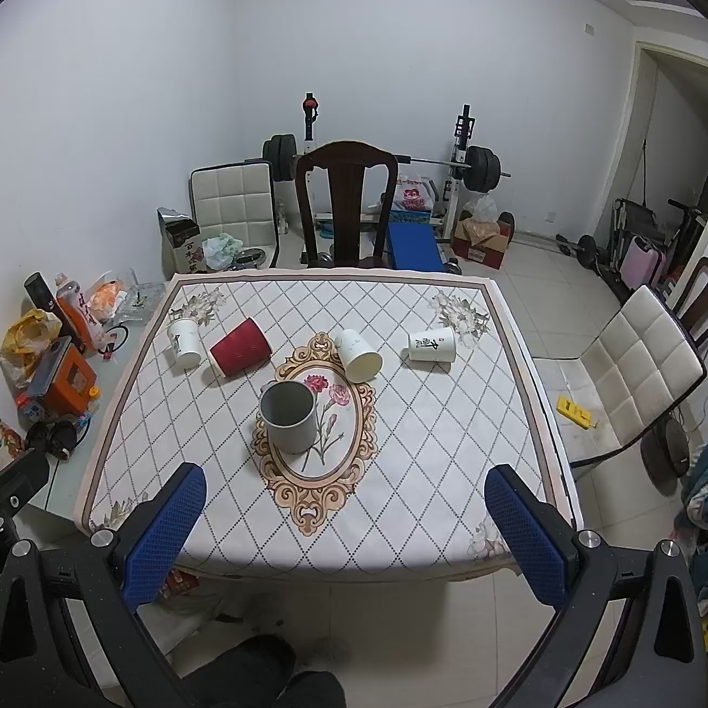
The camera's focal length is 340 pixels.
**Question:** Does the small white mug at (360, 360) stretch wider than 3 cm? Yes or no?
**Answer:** Yes.

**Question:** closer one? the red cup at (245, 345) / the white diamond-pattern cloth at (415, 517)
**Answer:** white diamond-pattern cloth

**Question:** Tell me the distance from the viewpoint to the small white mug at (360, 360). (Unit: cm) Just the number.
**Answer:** 59.7

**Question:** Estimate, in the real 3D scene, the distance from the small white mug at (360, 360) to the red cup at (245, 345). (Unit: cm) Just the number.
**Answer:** 21.7

